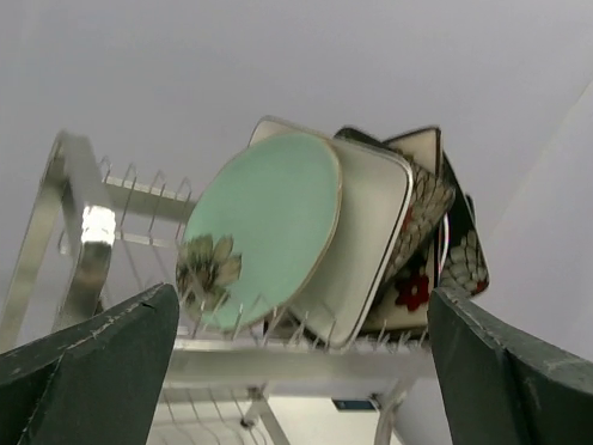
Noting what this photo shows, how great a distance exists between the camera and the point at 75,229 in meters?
0.307

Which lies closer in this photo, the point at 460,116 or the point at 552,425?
the point at 552,425

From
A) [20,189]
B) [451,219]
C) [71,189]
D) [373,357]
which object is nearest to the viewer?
[71,189]

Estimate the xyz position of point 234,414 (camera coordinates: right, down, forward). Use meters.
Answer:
(-0.101, 0.315, 0.759)

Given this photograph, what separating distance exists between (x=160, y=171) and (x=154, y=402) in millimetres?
511

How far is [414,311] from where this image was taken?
41.1 centimetres

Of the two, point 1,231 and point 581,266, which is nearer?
point 1,231

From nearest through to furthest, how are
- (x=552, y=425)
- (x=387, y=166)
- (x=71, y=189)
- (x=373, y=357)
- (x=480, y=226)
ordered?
(x=552, y=425) → (x=71, y=189) → (x=387, y=166) → (x=373, y=357) → (x=480, y=226)

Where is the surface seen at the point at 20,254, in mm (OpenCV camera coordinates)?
(-264, 31, 458)

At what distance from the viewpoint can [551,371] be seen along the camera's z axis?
0.075 m

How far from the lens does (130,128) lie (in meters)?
0.574

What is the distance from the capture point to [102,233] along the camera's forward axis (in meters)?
0.291

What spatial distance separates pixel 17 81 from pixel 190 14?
19.6 cm

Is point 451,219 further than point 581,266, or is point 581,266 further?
point 581,266

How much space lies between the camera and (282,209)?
0.414 m

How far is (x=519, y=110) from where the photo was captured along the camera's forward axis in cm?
80.2

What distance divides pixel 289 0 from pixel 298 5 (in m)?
0.013

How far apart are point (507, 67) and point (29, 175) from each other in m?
0.705

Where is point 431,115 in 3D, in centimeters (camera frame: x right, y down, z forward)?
(21.3, -16.8, 73.8)

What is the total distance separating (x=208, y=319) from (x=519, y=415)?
36.0cm

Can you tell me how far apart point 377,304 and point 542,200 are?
1.918 feet

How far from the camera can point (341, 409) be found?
928mm

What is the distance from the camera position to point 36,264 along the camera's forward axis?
0.473 metres
